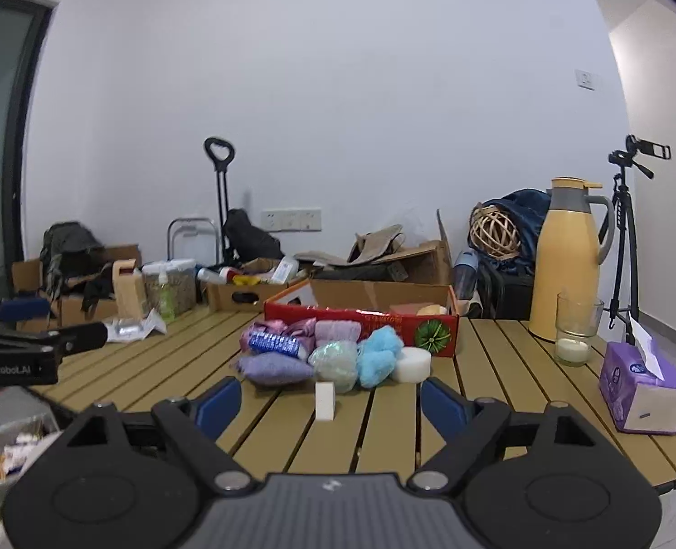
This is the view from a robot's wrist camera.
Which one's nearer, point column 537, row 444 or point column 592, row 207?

Point column 537, row 444.

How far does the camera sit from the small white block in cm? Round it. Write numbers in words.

Thirty-six centimetres.

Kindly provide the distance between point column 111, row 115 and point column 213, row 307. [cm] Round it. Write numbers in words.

One hundred fifty-two centimetres.

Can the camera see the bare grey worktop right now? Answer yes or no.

No.

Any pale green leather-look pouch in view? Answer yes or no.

No.

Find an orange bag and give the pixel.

Orange bag not visible.

